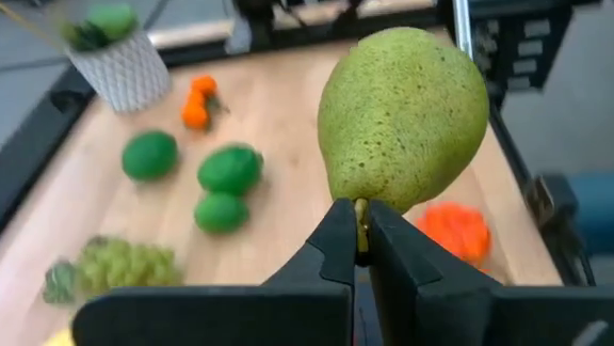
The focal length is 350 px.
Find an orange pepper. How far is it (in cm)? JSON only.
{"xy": [453, 223], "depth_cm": 34.5}
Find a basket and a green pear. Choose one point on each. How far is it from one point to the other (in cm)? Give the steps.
Basket: pixel (124, 69), depth ≈ 59.7 cm
Green pear: pixel (403, 115), depth ≈ 12.7 cm
Offset across the image ≈ 40.5 cm
Depth offset = 59.7 - 12.7 = 47.0 cm
Total distance = √(offset across the image² + depth offset²) = √(40.5² + 47.0²) = 62.0 cm
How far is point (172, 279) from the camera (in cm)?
39.8
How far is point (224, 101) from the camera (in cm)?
63.4
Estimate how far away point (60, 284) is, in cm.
39.0
